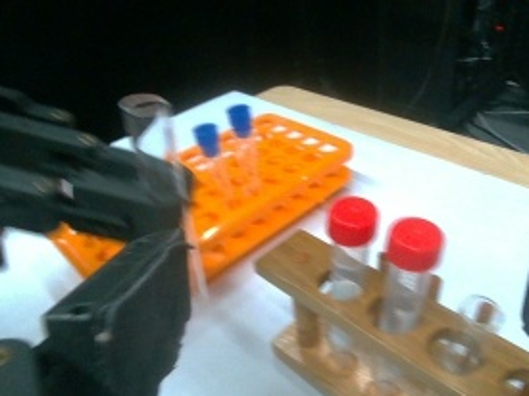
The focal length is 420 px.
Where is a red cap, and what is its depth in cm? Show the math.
Position in the image: (352, 212)
Edge pixels: (329, 221), (376, 221)
Apparent size = 376 - 329 = 47 px
True size ≈ 1.8 cm
Depth = focal length · true size / apparent size = 420 · 1.8 / 47 = 16.1 cm
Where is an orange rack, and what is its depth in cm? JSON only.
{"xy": [304, 156], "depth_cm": 37.4}
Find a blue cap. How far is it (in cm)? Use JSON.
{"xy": [239, 110], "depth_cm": 28.8}
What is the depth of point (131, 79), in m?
1.134
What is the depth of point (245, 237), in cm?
33.2
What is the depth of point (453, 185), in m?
0.403
